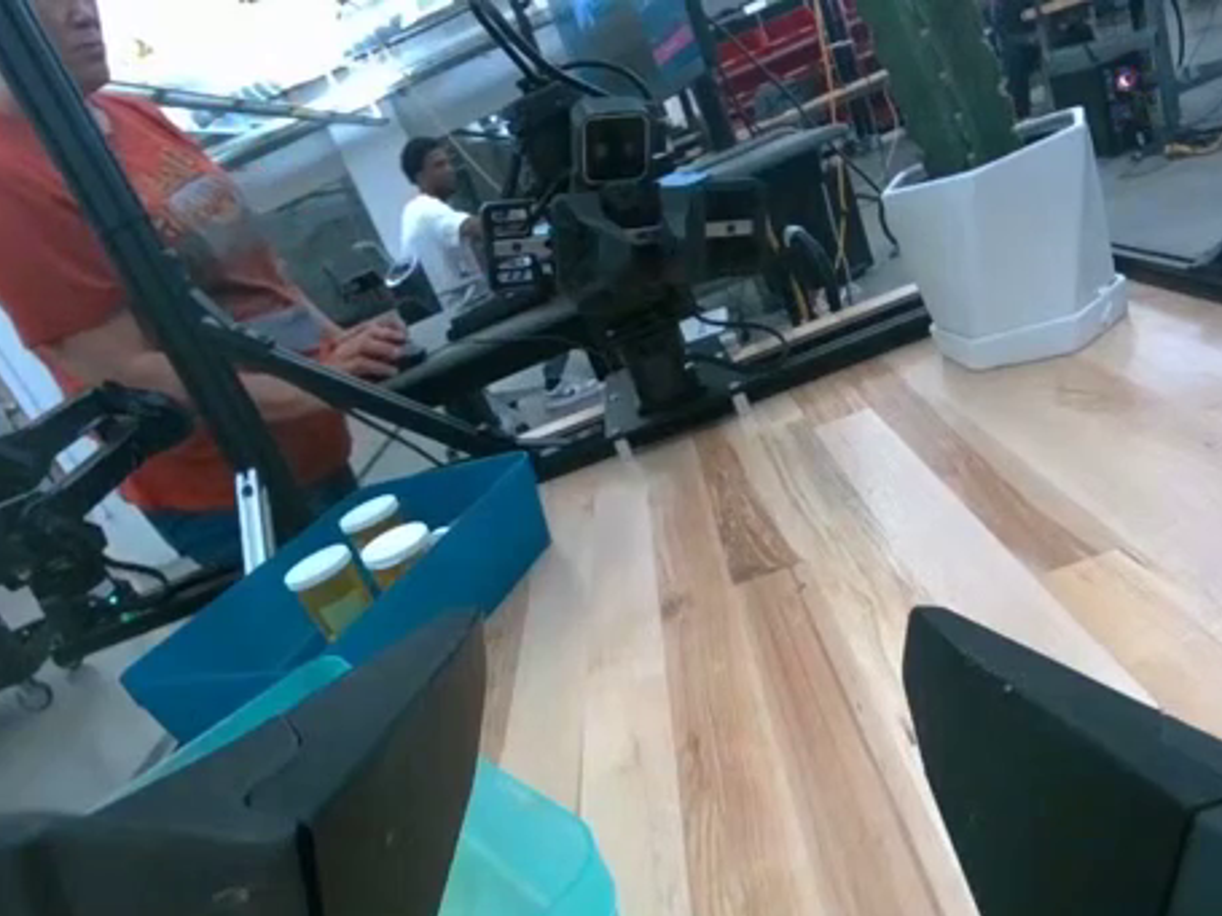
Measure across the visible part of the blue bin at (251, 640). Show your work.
Real span ≈ 29.4 cm
Opposite edges: (122, 681), (539, 501)
Span in pixels = √((539 - 122)² + (681 - 501)²) = 454 px
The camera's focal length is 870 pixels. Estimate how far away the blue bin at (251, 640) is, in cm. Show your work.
Depth = focal length × real span / span in pixels = 870 × 29.4 / 454 = 56.3 cm
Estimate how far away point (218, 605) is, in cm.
60.4
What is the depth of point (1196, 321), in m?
0.564
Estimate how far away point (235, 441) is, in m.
0.765
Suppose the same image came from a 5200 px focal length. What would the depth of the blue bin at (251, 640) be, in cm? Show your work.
Depth = focal length × real span / span in pixels = 5200 × 29.4 / 454 = 336.7 cm
